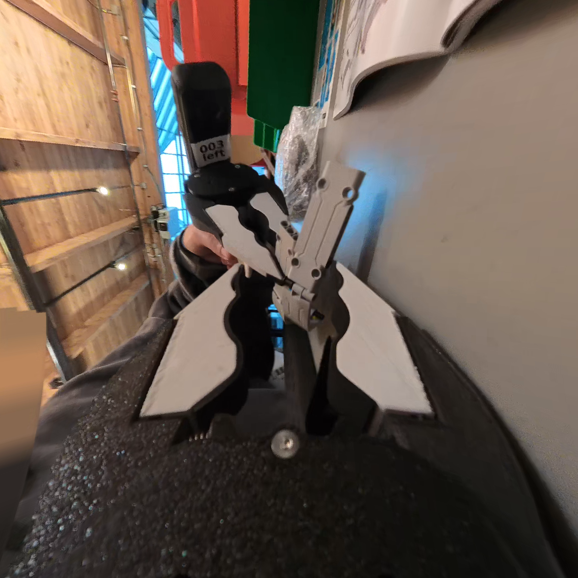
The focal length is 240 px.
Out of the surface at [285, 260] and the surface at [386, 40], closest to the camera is the surface at [386, 40].
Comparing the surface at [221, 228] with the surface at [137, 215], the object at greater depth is the surface at [137, 215].
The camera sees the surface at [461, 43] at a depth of 82 mm.
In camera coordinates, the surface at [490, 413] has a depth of 65 mm.
